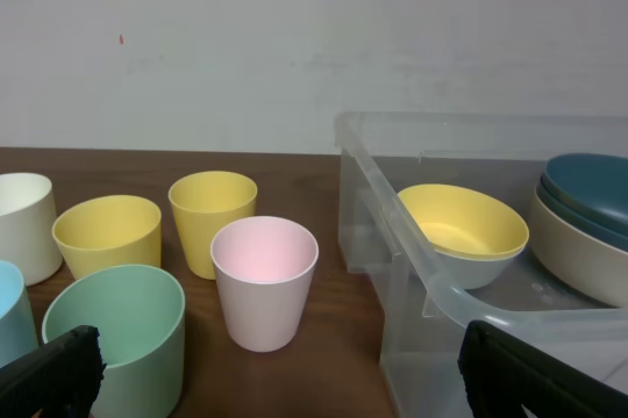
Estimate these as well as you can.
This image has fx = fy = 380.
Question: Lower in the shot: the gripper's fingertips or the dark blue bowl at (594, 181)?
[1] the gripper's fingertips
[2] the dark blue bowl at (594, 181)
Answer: [1] the gripper's fingertips

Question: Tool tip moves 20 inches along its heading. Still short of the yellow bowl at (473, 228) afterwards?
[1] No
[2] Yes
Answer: [1] No

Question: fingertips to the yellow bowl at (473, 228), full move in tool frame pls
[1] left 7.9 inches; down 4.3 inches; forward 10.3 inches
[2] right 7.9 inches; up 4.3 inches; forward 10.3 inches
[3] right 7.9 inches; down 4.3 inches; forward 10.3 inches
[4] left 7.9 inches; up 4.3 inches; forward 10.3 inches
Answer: [3] right 7.9 inches; down 4.3 inches; forward 10.3 inches

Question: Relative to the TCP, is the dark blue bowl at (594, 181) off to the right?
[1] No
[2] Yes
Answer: [2] Yes

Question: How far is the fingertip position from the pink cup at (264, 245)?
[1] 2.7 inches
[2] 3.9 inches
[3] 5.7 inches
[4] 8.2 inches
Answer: [4] 8.2 inches

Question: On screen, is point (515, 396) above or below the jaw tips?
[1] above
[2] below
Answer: [2] below

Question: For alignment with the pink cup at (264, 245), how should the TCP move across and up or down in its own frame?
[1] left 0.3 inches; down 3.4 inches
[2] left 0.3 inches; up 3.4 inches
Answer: [1] left 0.3 inches; down 3.4 inches

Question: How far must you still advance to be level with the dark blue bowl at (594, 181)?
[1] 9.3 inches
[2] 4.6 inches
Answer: [1] 9.3 inches

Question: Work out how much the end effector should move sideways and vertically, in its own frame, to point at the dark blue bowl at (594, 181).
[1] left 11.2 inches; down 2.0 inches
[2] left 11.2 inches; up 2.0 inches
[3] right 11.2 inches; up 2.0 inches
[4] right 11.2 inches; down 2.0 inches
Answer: [4] right 11.2 inches; down 2.0 inches

